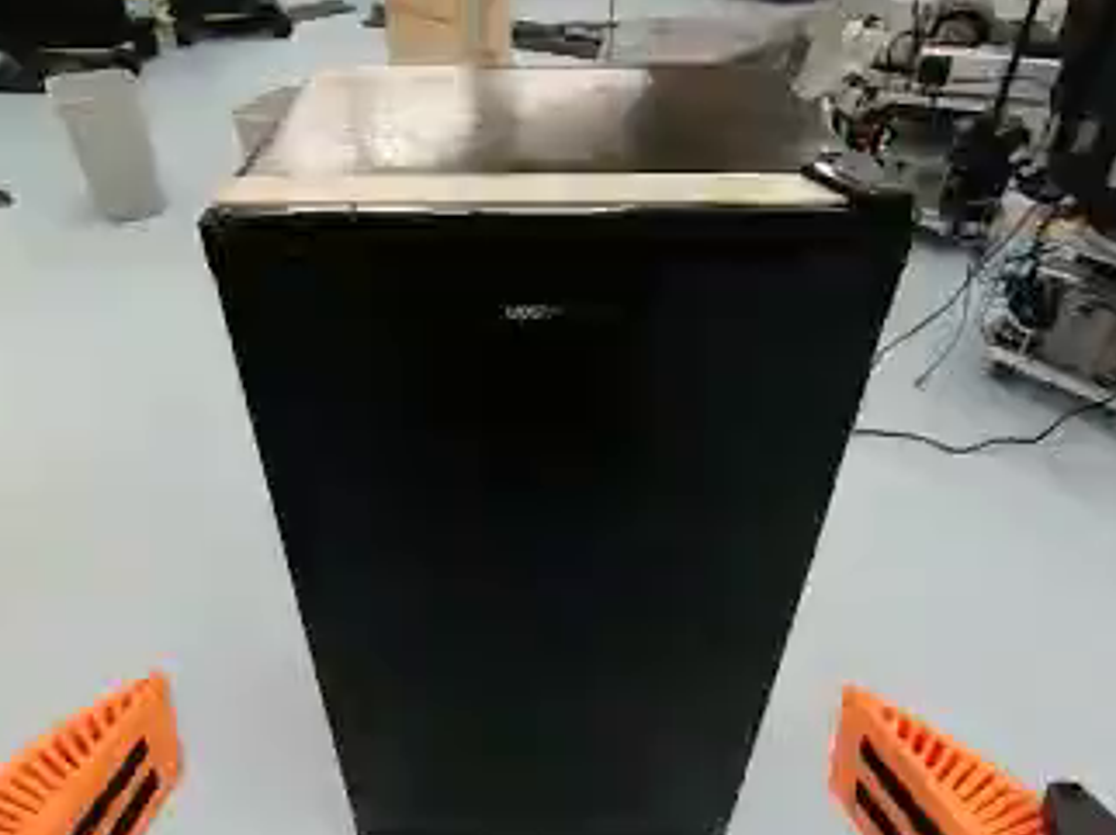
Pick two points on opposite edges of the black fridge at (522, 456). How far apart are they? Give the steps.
Actual size ≈ 45.7 cm
Opposite edges: (260, 459), (842, 453)
Apparent size = sqrt((842 - 260)^2 + (459 - 453)^2) = 582 px
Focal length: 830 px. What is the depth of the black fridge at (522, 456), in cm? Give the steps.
Distance from the camera = focal length * actual size / apparent size = 830 * 45.7 / 582 = 65.2 cm
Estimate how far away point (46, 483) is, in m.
1.611
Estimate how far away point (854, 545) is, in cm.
146.1
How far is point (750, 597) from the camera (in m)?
0.749
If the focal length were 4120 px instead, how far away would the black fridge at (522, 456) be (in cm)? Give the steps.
Distance from the camera = focal length * actual size / apparent size = 4120 * 45.7 / 582 = 323.5 cm
